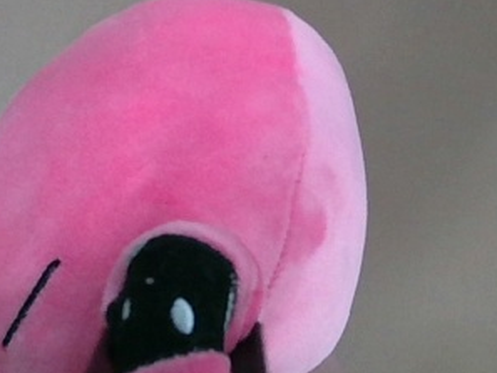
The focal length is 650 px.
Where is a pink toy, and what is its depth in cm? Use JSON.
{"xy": [163, 196], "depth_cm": 15.9}
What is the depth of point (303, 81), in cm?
17.6
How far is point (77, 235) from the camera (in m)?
0.159
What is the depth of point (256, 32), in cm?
18.5
